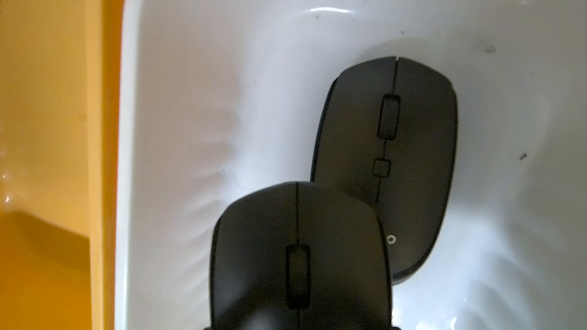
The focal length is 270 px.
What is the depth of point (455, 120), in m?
0.111
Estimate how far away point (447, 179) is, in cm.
11.1
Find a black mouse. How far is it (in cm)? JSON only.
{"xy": [300, 285], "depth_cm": 7.0}
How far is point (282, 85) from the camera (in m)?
0.133
